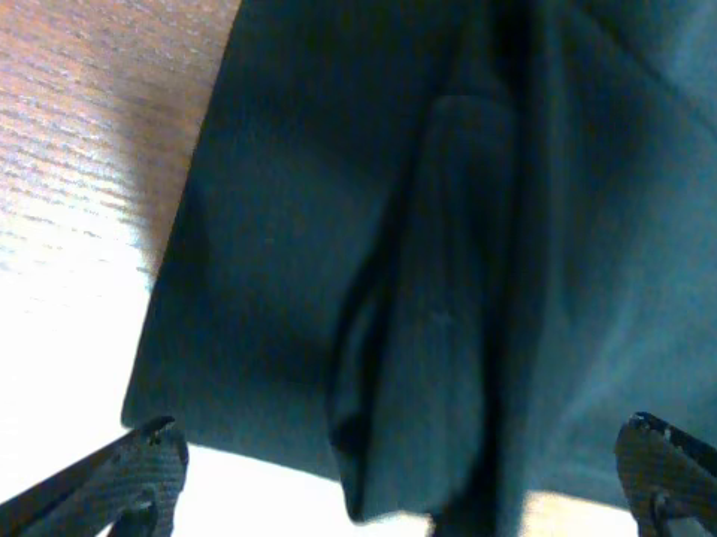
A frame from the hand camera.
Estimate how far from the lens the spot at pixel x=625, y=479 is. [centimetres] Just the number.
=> 8.9
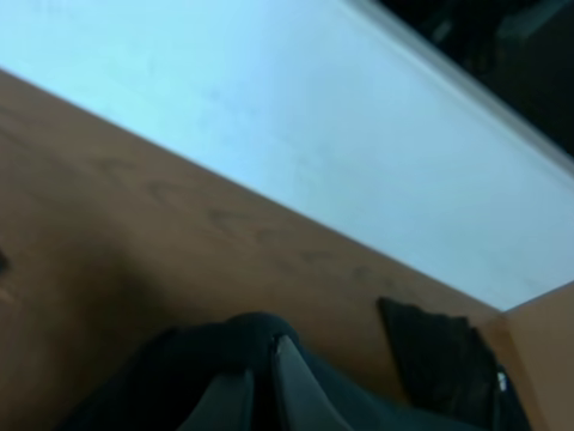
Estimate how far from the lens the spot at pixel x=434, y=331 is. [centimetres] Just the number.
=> 81.8
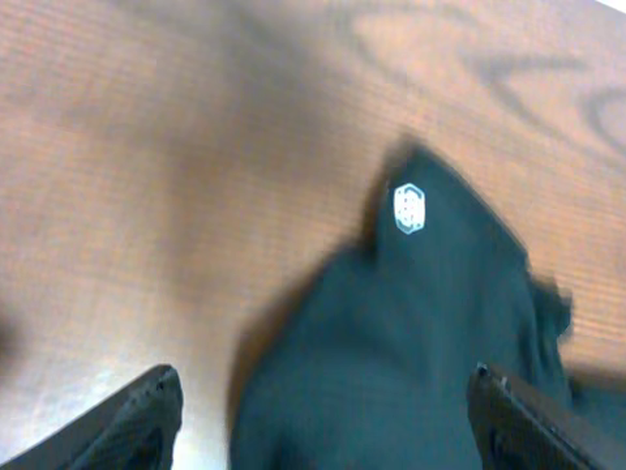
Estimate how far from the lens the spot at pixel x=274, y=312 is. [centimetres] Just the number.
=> 22.2
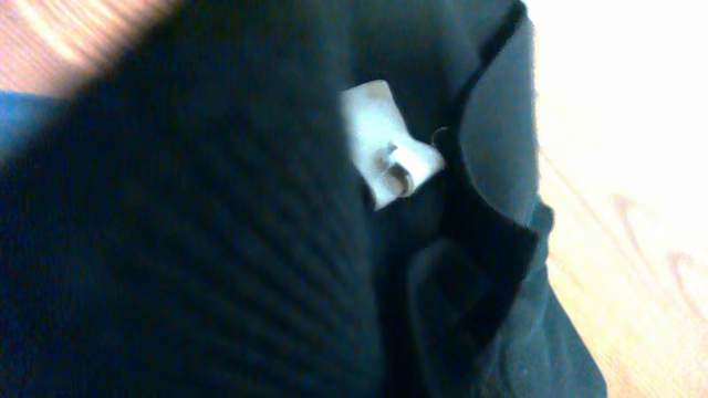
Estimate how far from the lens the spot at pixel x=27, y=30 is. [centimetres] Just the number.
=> 20.4
